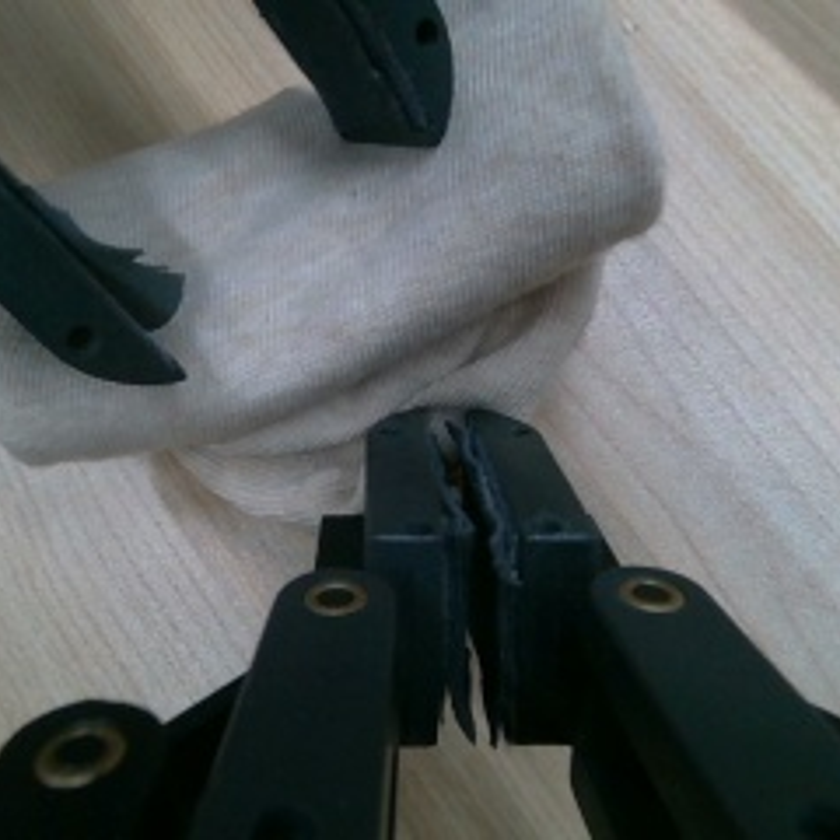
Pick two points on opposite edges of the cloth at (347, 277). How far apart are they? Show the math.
True size ≈ 8.3 cm
Edges: (3, 440), (652, 135)
Size in the image = √((652 − 3)² + (440 − 135)²) = 717 px
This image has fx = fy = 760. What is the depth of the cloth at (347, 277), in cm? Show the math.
Depth = focal length × true size ÷ size in the image = 760 × 8.3 ÷ 717 = 8.8 cm
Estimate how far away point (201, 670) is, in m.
0.111
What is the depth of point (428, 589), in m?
0.063
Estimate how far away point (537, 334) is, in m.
0.091
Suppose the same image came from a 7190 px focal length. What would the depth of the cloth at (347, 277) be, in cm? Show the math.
Depth = focal length × true size ÷ size in the image = 7190 × 8.3 ÷ 717 = 83.2 cm
